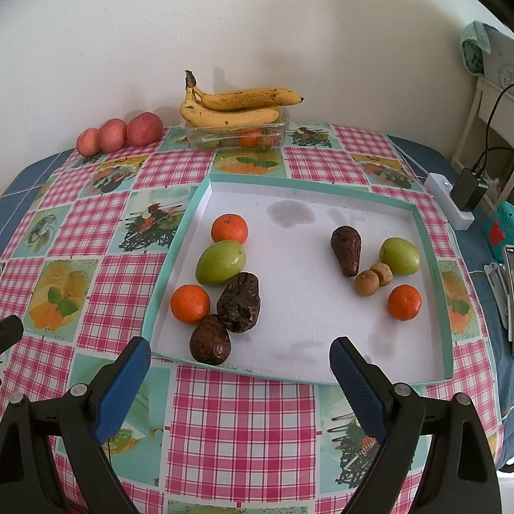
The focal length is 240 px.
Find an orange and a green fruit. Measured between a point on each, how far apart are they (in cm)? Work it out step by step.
Orange: at (190, 304), depth ≈ 20.7 cm
Green fruit: at (223, 259), depth ≈ 22.3 cm
Gap across the image ≈ 4.8 cm
Depth gap = 22.3 - 20.7 = 1.6 cm
Straight-line distance = √(gap across the image² + depth gap²) = √(4.8² + 1.6²) = 5.1 cm
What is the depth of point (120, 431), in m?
0.17
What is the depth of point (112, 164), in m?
0.41
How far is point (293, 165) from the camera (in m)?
0.35
